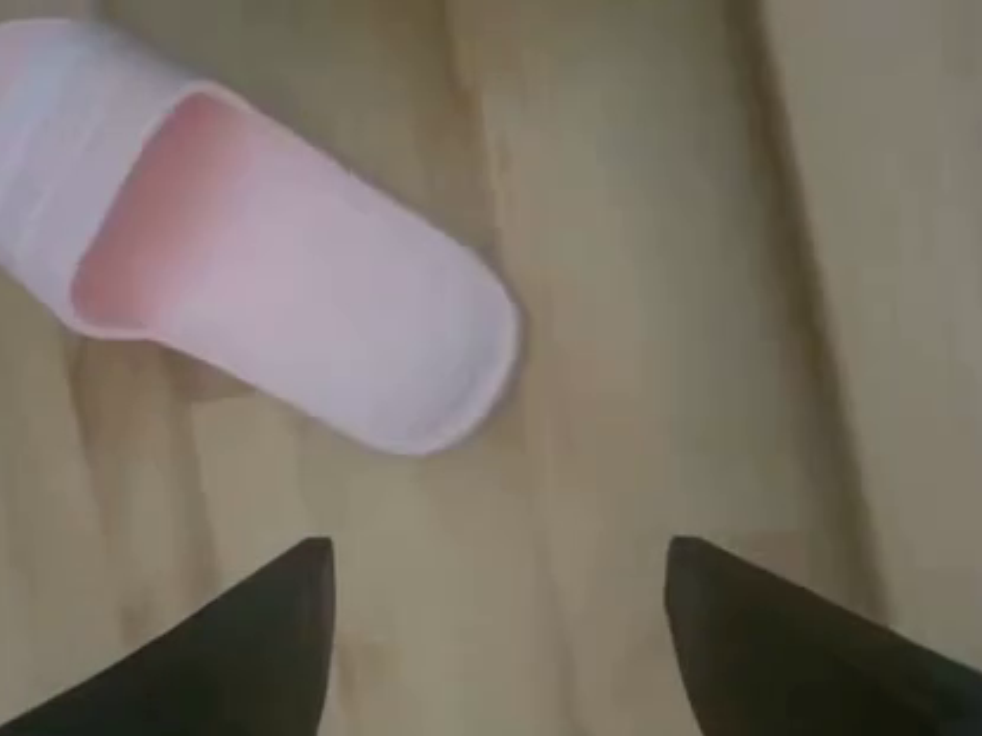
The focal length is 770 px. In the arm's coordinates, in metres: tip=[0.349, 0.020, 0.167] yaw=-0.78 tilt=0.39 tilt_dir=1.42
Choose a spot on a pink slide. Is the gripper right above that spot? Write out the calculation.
Pink slide: at (214, 235)
Where the gripper would land: (581, 461)
Offset right in the picture ≈ -0.127 m
Offset up in the picture ≈ 0.081 m
Picture right, in the arm's axes = (cos(yaw), sin(yaw)) = (cos(-0.78), sin(-0.78)) = (0.711, -0.703)
Picture up, in the arm's axes = (-sin(yaw), cos(yaw)) = (0.703, 0.711)
Move = offset right * picture right + offset up * picture up = -0.127 * (0.711, -0.703) + 0.081 * (0.703, 0.711) = (-0.033, 0.147) m
Goal = tip + move = (0.349, 0.020) + (-0.033, 0.147) = (0.316, 0.167) m
Length of the move = sqrt((-0.033)^2 + 0.147^2) = 0.151 m
Lined up (within 0.02 m)? 0.151 >= 0.02, so no
